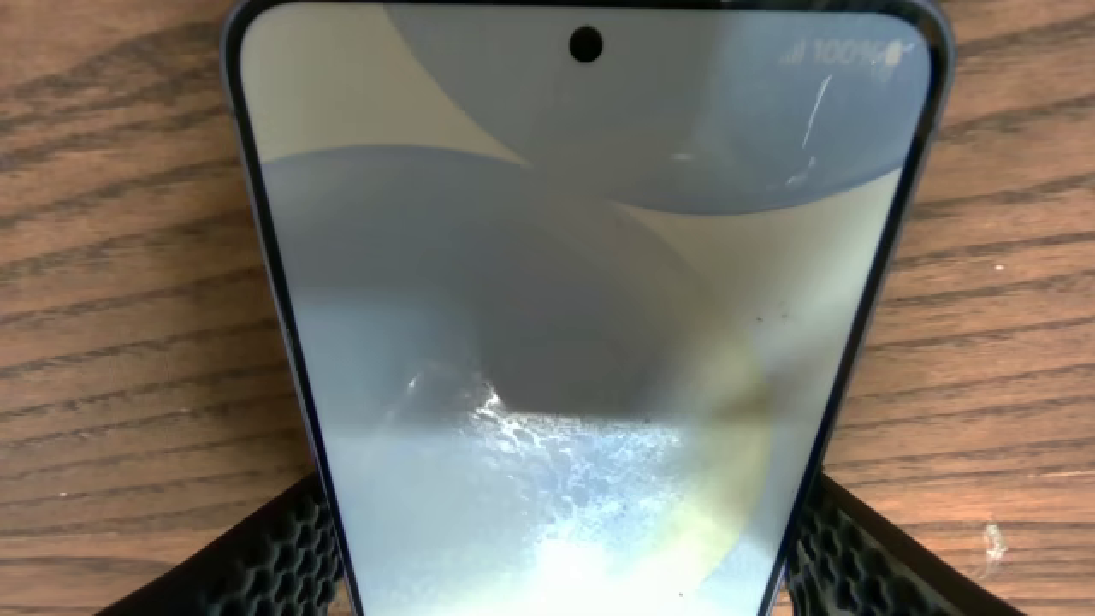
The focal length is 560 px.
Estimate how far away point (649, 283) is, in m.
0.067
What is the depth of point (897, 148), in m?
0.060
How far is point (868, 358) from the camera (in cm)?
8.4
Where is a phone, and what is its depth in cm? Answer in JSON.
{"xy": [584, 187], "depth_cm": 6.2}
